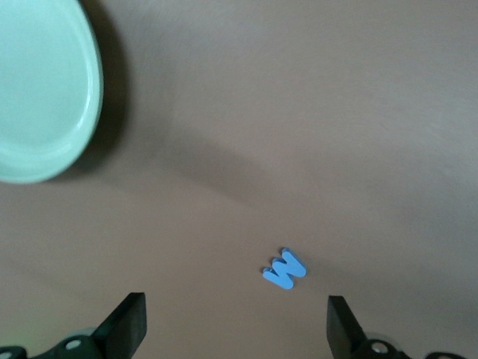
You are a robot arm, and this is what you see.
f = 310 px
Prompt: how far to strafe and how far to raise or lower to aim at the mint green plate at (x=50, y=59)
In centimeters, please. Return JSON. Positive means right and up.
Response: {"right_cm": -16.8, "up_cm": 16.9}

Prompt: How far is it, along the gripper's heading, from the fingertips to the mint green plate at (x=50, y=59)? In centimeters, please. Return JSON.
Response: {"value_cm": 11.4}

